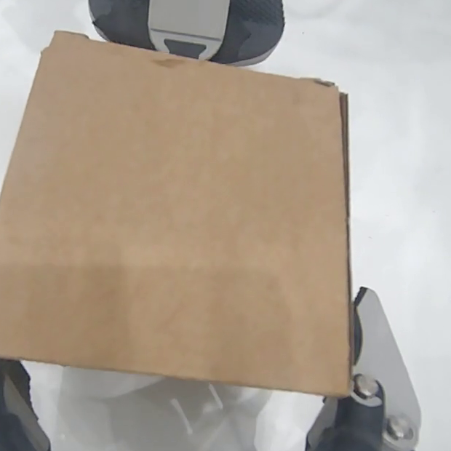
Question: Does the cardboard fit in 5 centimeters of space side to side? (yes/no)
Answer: no

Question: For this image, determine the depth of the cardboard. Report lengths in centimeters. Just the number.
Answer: 7.6

